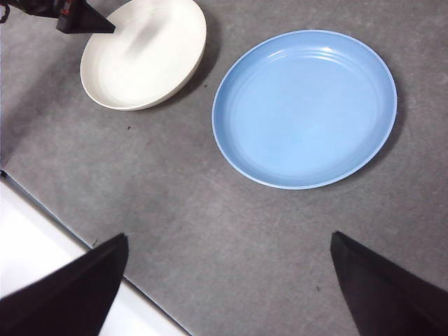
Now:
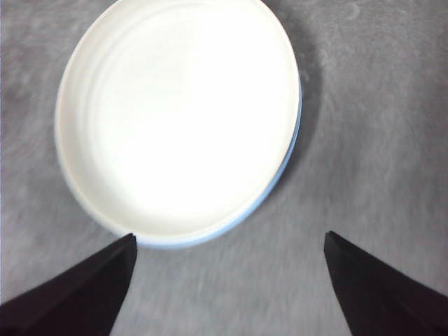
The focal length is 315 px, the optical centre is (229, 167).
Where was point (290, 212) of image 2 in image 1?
[357, 197]
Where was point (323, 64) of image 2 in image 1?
[411, 106]
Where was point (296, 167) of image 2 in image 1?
[370, 168]
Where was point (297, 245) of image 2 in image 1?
[356, 219]
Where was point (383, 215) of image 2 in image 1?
[424, 217]
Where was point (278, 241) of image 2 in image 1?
[342, 213]
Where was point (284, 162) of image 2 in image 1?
[367, 159]
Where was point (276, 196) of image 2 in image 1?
[350, 183]
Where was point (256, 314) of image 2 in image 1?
[311, 255]
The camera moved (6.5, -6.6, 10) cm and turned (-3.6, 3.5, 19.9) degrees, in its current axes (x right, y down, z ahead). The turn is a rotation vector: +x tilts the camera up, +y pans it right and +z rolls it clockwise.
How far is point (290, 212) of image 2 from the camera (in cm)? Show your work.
In image 1: (357, 197)
Lens distortion: small
Corrected for the turn = (357, 197) rotated by (3.6, -3.5, -19.9) degrees = (335, 136)
Parallax in y = 136 - 212 = -76 px
Pixels from centre = 136 - 167 = -31 px
Depth = (focal length * move down - pixels from centre * move ahead) / parallax = (315 * (-6.6) - (-31) * 10) / (-76) = (-2079 - (-310)) / (-76) = -1769 / (-76) = 23.3 cm
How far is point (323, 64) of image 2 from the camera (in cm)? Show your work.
In image 1: (411, 106)
Lens distortion: small
Corrected for the turn = (411, 106) rotated by (3.6, -3.5, -19.9) degrees = (356, 33)
Parallax in x = 356 - 323 = 33 px
Pixels from centre = 356 - 229 = 127 px
Depth = (focal length * move right - pixels from centre * move ahead) / parallax = (315 * 6.5 - 127 * 10) / 33 = (2047.5 - 1270) / 33 = 777.5 / 33 = 23.6 cm
